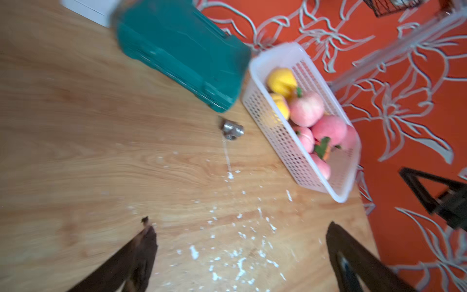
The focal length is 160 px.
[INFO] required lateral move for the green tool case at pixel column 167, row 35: left
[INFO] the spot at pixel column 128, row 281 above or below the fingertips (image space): below
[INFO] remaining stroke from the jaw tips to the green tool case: 0.29 meters
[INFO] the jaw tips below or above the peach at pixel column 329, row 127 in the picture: below
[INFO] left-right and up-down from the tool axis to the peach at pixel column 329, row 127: right: 0.23 meters, down: 0.06 meters
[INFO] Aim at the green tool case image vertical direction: up
